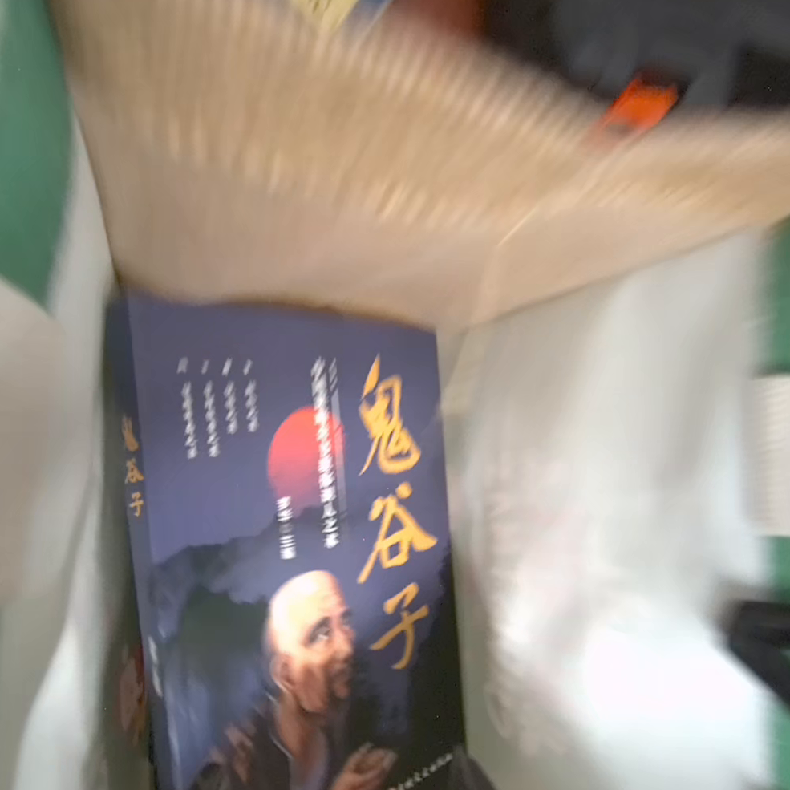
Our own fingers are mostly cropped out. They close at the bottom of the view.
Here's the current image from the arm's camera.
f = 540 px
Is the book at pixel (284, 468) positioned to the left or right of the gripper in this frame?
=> Left.
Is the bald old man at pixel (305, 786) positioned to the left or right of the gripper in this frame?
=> Left.
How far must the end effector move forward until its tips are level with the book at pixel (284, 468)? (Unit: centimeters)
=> 10.4 centimeters.
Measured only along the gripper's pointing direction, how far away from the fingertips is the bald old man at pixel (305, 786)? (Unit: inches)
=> 2.3 inches.
